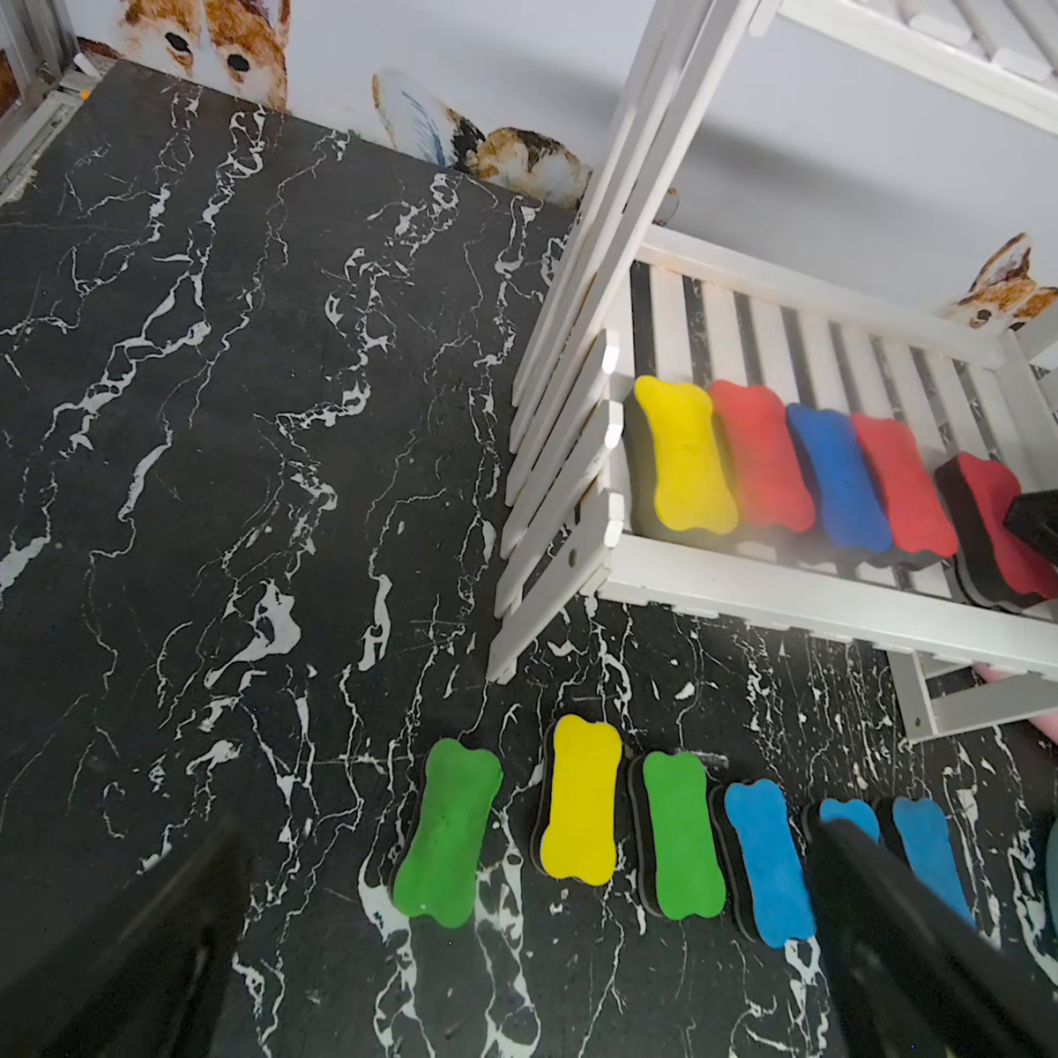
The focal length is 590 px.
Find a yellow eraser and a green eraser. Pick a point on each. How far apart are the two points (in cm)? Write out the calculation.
Yellow eraser: pixel (577, 846), depth ≈ 29.1 cm
Green eraser: pixel (465, 773), depth ≈ 28.5 cm
Difference in the image plane ≈ 6.5 cm
Depth difference = 29.1 - 28.5 = 0.6 cm
Distance = √(difference in the image plane² + depth difference²) = √(6.5² + 0.6²) = 6.5 cm
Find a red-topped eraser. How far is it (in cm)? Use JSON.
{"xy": [776, 501], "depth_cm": 24.3}
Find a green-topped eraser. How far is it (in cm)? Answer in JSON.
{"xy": [682, 883], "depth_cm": 29.4}
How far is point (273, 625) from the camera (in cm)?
31.5
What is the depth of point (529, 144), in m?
0.536
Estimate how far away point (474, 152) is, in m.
0.546
